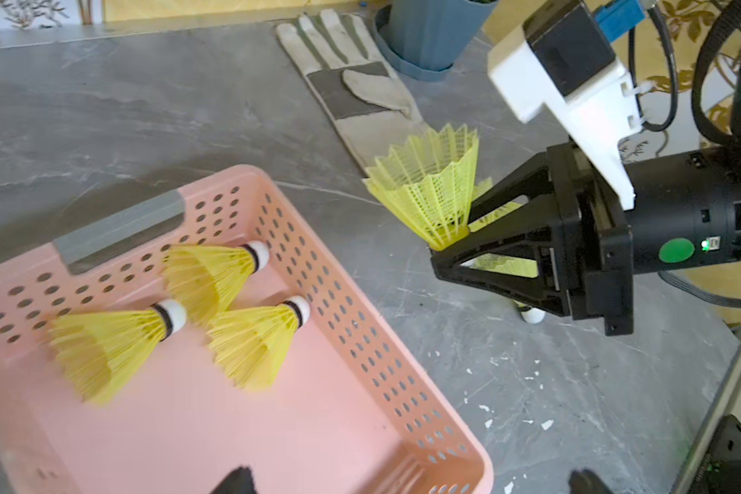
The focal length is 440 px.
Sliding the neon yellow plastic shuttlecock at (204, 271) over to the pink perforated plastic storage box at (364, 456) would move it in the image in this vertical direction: down.
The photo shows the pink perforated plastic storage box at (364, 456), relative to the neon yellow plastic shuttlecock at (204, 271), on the right.
